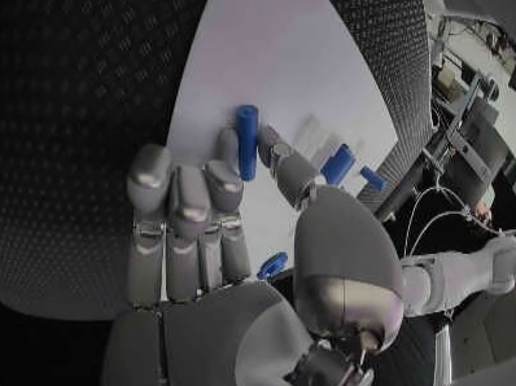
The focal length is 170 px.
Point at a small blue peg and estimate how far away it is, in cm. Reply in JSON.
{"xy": [248, 141], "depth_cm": 12.9}
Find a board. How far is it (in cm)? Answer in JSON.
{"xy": [271, 29], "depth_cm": 9.2}
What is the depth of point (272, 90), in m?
0.12
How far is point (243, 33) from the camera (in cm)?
8.7
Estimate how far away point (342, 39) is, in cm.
11.3
